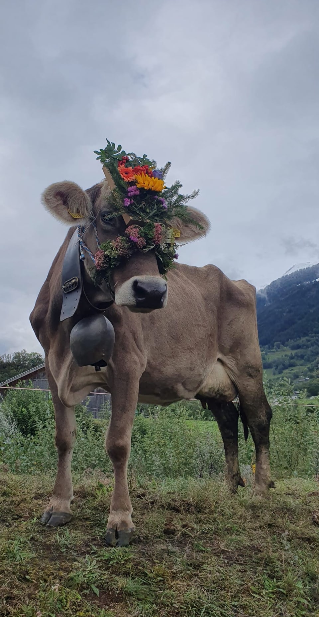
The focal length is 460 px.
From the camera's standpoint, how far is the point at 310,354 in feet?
125

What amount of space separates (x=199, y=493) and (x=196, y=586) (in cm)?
147

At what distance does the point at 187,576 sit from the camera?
2781 mm

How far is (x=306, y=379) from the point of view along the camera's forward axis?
18875 millimetres

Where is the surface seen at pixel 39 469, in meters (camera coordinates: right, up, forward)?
(-1.60, -2.14, 6.11)

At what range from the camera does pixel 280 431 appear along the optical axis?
6.91m

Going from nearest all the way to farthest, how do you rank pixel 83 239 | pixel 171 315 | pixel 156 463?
1. pixel 83 239
2. pixel 171 315
3. pixel 156 463

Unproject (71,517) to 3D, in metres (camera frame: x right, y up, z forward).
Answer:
(-0.69, -1.63, 3.58)

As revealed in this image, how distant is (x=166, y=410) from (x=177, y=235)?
617 cm

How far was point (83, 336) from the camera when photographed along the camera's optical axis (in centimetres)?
325

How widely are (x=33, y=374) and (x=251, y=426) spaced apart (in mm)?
19492

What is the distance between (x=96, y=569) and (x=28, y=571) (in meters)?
0.40

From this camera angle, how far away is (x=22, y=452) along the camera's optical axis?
23.1ft

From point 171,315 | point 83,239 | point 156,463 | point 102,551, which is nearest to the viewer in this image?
point 102,551

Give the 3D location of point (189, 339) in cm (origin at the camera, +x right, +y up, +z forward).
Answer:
(31, -32, 474)

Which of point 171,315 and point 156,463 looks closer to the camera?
point 171,315

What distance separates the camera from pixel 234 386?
215 inches

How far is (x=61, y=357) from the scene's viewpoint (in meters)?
3.73

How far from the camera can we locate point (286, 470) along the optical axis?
22.5 feet

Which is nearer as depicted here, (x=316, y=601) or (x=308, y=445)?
(x=316, y=601)

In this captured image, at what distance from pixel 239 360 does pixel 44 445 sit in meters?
3.24

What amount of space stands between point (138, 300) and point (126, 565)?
5.39ft

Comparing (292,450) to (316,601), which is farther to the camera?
(292,450)
